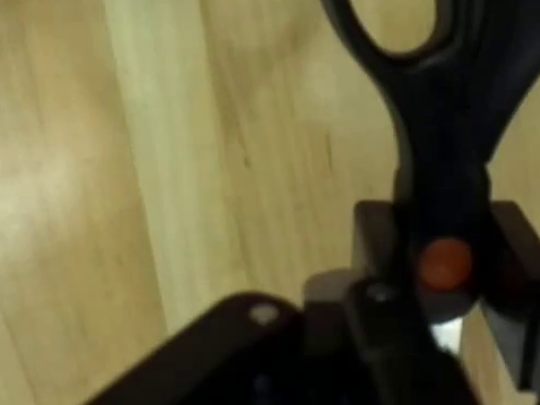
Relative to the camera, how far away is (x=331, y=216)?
0.251m

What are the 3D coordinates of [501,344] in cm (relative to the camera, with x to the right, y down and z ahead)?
(4.5, 2.7, 15.4)

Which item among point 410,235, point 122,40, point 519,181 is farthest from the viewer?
point 519,181

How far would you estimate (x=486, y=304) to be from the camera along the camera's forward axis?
0.537 ft

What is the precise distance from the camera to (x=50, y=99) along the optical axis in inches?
9.17

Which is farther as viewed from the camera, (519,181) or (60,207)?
(519,181)

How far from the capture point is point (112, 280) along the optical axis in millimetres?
244

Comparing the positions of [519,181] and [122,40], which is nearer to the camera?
[122,40]

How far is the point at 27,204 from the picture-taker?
0.236m

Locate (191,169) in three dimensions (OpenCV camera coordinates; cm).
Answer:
(-2.4, -1.0, 24.3)

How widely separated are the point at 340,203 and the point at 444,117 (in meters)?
0.103

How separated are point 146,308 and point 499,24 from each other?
0.474 ft

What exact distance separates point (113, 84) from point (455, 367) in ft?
0.531

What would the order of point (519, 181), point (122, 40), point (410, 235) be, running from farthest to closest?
point (519, 181) > point (122, 40) > point (410, 235)

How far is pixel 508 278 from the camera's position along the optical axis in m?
0.147

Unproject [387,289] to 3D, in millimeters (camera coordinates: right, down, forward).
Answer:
(18, 14, 125)

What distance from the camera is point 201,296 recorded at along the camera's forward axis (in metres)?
0.249

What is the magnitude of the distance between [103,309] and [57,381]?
0.026 meters

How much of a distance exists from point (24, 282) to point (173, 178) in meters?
0.053

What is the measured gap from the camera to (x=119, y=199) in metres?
0.241

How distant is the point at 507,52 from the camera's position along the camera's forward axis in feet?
0.482

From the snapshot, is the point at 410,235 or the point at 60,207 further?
the point at 60,207
